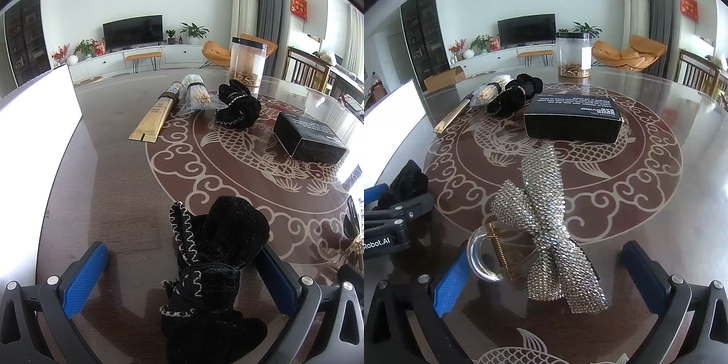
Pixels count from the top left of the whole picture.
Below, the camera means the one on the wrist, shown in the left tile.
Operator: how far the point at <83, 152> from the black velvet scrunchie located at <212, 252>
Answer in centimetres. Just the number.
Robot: 18.0
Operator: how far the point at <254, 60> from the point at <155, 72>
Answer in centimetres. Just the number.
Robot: 25.5
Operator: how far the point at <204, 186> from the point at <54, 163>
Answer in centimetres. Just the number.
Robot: 16.3
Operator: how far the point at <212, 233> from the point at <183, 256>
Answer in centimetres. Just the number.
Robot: 2.0
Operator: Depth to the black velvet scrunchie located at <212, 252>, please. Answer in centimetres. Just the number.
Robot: 8.0
